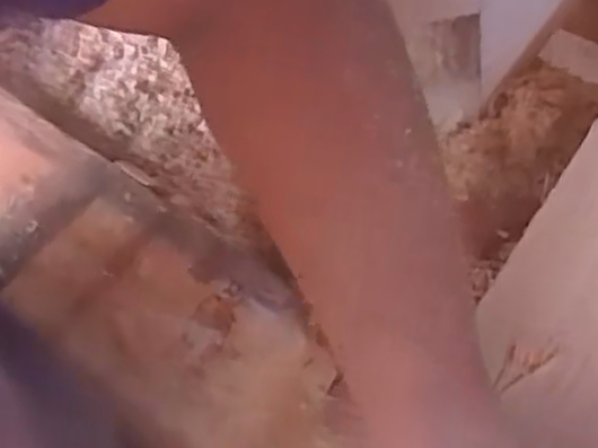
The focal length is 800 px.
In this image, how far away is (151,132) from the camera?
55.4cm

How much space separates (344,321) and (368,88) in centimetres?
8.3

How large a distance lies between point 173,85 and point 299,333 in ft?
0.75

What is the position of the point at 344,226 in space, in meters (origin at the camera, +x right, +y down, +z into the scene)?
(0.017, 0.001, 0.287)

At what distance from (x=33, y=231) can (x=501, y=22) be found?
31.7 cm

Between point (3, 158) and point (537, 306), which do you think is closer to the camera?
point (537, 306)

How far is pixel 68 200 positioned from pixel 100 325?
0.310 feet

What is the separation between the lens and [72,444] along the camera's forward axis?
40.4 cm

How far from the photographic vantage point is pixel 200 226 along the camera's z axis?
0.50 m

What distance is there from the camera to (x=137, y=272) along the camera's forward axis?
479 millimetres

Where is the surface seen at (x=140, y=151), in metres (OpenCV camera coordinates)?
(-0.102, -0.046, 0.541)

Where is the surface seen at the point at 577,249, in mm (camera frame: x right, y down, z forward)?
(129, 12, 358)

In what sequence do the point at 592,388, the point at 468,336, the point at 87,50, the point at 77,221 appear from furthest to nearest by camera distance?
the point at 87,50 > the point at 77,221 > the point at 592,388 > the point at 468,336

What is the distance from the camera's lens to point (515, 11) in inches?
19.99

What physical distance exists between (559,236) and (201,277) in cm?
20.9

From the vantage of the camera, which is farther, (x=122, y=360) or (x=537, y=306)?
(x=122, y=360)

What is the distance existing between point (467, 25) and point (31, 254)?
0.956 feet

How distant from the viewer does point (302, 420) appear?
0.41 m

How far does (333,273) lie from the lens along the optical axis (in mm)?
291

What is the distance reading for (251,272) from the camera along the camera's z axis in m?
0.47

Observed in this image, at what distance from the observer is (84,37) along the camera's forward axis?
628 mm

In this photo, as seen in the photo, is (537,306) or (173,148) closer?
(537,306)

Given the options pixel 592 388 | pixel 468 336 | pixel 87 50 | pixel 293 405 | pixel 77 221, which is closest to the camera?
pixel 468 336
